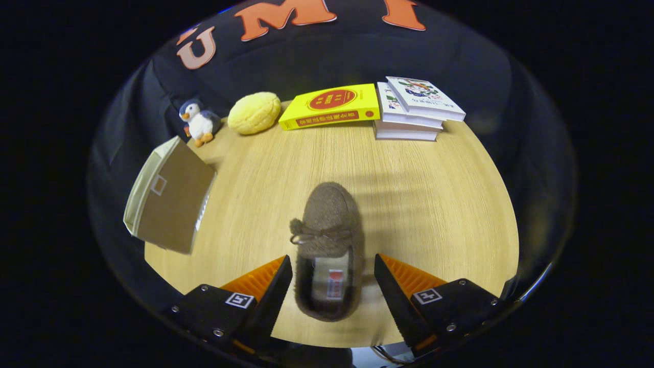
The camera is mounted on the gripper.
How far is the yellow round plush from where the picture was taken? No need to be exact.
Roughly 37 centimetres
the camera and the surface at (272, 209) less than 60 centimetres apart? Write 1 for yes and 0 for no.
1
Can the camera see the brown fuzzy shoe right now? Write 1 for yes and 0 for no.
1
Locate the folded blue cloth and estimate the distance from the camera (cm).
No folded blue cloth in view, so I can't say.
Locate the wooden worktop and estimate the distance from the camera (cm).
(434, 204), 25 centimetres
